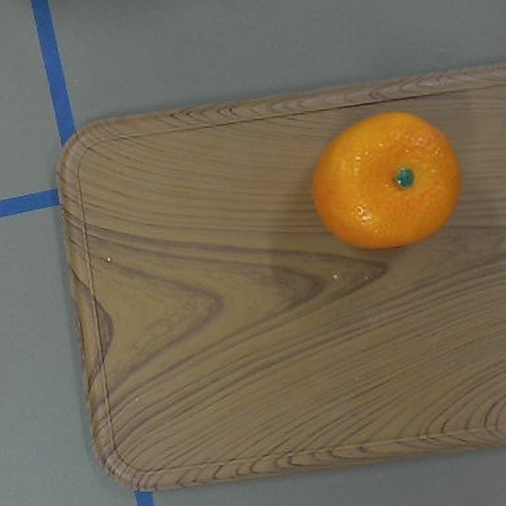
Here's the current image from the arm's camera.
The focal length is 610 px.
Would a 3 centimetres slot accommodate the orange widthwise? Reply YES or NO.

NO

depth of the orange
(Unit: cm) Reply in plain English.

Looks like 31 centimetres.

